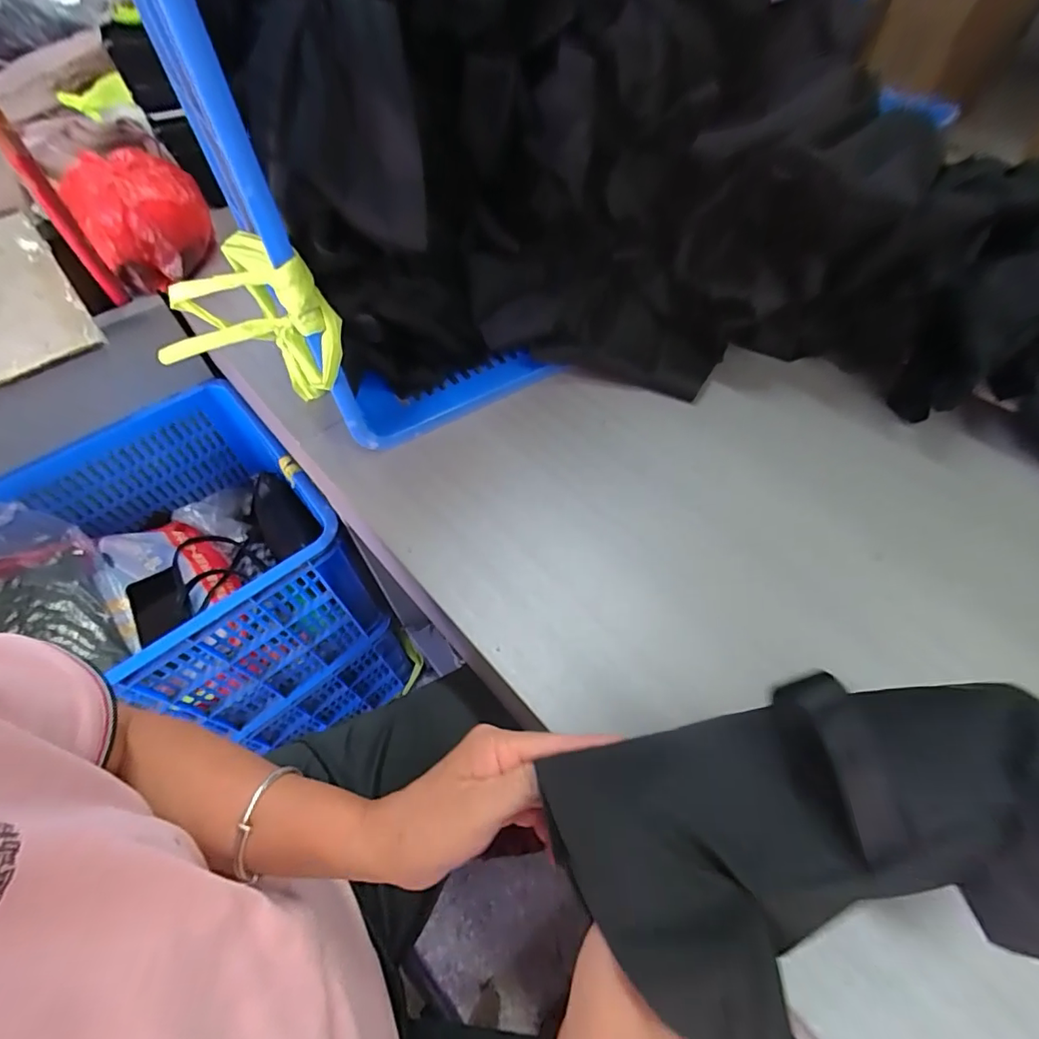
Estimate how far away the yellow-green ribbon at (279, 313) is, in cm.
42.4
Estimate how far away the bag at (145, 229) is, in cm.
72.6
